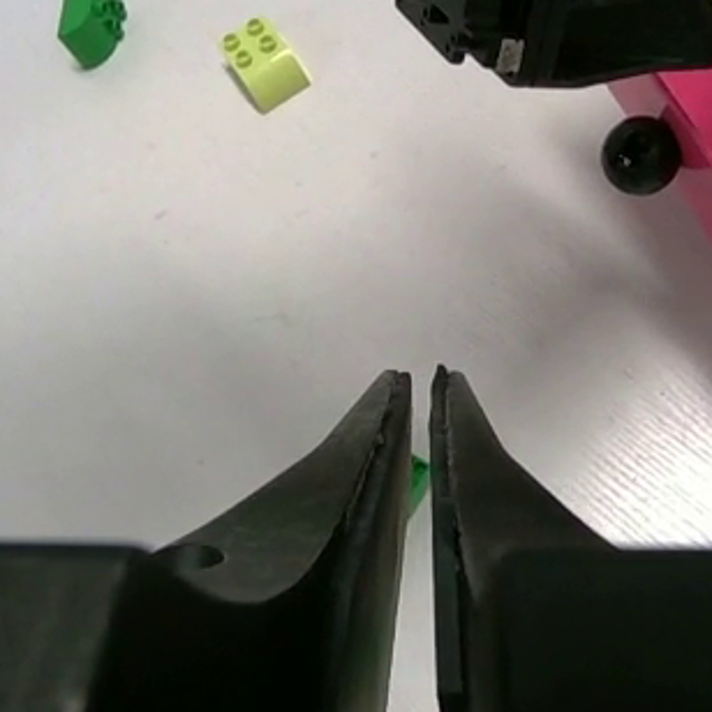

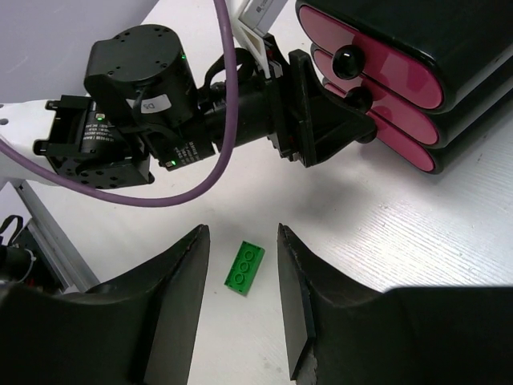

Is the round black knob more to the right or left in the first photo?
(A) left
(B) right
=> B
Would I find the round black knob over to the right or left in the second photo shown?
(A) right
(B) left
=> A
